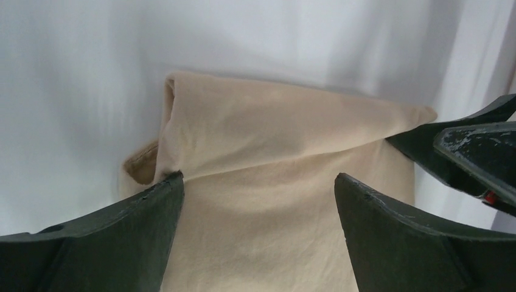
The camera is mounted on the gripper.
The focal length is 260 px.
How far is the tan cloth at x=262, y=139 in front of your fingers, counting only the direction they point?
23 millimeters
